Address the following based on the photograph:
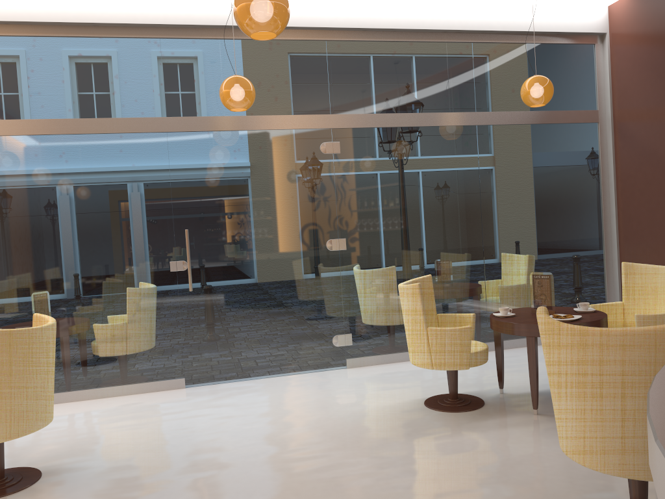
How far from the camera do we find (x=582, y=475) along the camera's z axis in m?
3.22

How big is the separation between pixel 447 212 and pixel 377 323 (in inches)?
55.9

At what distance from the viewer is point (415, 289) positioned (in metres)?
4.34

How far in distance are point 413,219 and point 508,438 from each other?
2840 millimetres

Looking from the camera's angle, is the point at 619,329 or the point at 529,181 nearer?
the point at 619,329

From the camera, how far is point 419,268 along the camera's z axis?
244 inches

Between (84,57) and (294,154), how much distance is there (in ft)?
7.08

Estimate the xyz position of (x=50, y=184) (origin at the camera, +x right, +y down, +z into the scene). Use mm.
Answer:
(-2613, -604, 5333)

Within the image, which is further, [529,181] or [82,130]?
[529,181]

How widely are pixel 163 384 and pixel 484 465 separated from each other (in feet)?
10.9

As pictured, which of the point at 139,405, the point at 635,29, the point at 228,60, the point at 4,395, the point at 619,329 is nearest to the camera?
the point at 619,329

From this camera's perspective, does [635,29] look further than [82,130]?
Yes

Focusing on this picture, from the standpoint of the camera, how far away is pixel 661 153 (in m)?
5.97

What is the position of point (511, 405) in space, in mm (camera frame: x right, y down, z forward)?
(1402, 1218, 4512)

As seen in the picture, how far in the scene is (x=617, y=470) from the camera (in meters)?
2.41

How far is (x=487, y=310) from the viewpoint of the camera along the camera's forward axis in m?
6.39

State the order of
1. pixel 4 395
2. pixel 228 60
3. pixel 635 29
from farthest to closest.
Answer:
pixel 635 29 > pixel 228 60 > pixel 4 395

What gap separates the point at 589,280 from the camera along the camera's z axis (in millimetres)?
6681

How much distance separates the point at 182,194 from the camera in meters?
5.61

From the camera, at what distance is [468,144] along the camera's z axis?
6296 mm

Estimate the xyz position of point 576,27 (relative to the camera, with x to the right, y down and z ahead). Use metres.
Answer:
(2.74, -2.49, 6.48)

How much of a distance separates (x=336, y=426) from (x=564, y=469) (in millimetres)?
1619

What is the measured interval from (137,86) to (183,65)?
1.58 feet
